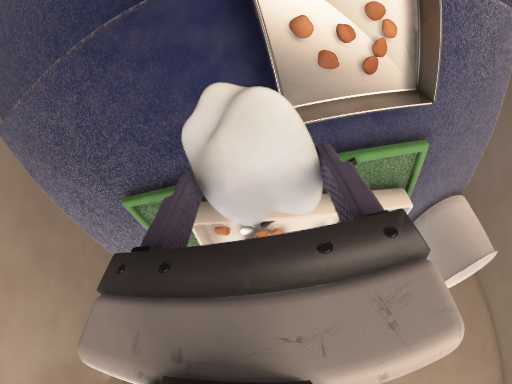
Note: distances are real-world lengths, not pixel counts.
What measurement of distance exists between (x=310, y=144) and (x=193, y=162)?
0.073 m

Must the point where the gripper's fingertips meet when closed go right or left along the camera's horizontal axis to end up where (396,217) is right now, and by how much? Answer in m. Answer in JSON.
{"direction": "right", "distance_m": 0.044}

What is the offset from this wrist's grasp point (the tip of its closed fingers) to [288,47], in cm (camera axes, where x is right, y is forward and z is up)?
(4.1, 8.4, 16.7)

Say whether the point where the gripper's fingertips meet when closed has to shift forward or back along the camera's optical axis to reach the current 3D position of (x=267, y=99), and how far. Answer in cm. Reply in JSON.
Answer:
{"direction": "back", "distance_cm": 6.0}

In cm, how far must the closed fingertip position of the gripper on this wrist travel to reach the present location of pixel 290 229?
35.0

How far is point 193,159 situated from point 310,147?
0.071 metres

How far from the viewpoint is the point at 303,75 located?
265mm

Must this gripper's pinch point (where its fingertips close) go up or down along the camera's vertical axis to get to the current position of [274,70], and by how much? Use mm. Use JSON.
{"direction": "up", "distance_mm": 119}

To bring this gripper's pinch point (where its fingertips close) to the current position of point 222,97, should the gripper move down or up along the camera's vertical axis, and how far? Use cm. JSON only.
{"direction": "up", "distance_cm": 3.1}

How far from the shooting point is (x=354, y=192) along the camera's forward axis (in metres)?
0.092

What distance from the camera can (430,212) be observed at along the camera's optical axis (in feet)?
1.628

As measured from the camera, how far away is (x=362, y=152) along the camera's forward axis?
0.340 meters

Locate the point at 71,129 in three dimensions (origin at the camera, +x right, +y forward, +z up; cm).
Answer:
(-33.7, 29.2, 11.4)

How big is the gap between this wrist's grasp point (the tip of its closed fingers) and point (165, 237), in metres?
0.079

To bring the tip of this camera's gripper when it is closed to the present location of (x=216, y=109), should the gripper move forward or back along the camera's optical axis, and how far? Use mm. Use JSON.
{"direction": "back", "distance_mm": 46}

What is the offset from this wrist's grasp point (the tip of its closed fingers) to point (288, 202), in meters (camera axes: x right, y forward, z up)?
(0.023, 0.005, -0.023)

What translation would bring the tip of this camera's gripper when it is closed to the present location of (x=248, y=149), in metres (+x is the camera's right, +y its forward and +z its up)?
(-0.004, -0.037, 0.007)

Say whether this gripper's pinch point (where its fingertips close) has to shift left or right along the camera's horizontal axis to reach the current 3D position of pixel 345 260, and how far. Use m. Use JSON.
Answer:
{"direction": "right", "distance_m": 0.023}

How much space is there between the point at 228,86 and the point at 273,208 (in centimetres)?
9.5

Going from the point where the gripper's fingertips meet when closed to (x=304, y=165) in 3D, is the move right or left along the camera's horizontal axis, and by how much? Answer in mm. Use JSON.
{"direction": "right", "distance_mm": 28}
